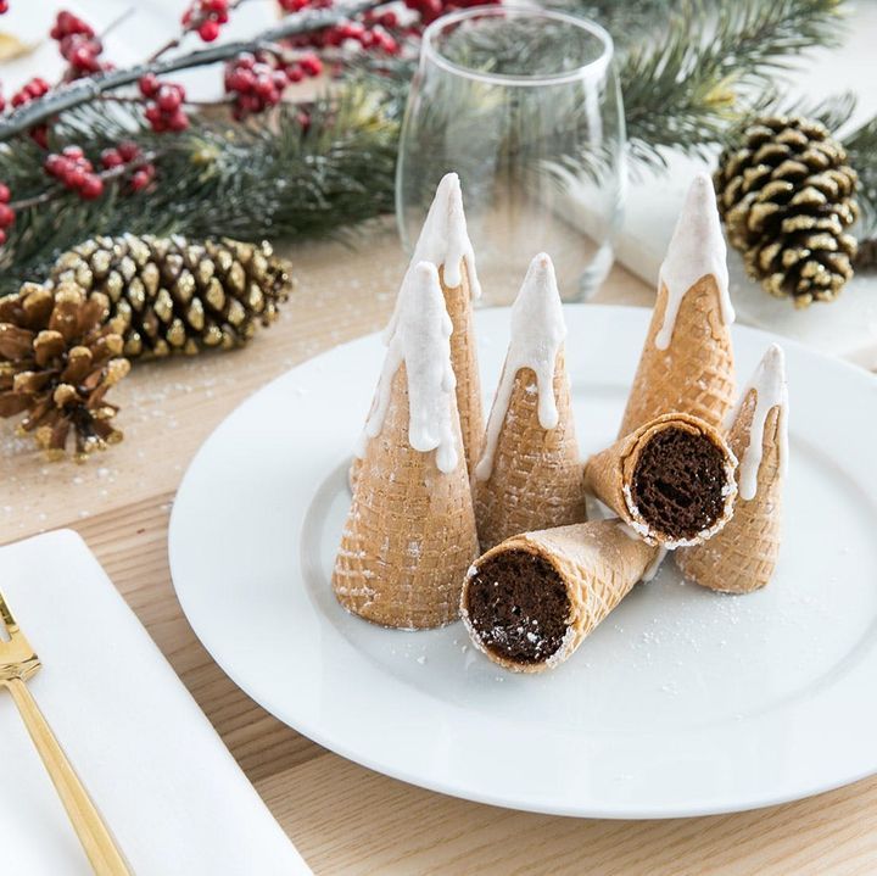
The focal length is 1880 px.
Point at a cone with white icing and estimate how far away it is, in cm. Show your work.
Location: (409, 478)
Endpoints: (398, 628), (424, 262)
Size in the image = sqrt((424 - 398)^2 + (628 - 262)^2) = 367 px
True size: about 11.7 cm
Distance = focal length * true size / size in the image = 1880 * 11.7 / 367 = 59.9 cm
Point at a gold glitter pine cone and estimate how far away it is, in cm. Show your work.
Location: (180, 290)
Endpoints: (51, 275), (285, 300)
Size in the image = sqrt((285 - 51)^2 + (300 - 275)^2) = 235 px
True size: about 9.6 cm
Distance = focal length * true size / size in the image = 1880 * 9.6 / 235 = 76.8 cm
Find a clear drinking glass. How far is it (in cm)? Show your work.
Location: (518, 143)
Endpoints: (489, 6), (567, 299)
Size in the image = sqrt((567 - 489)^2 + (299 - 6)^2) = 303 px
True size: about 12.4 cm
Distance = focal length * true size / size in the image = 1880 * 12.4 / 303 = 76.9 cm
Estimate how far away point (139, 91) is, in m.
0.858
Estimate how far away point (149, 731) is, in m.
0.570
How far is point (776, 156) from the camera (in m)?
0.809
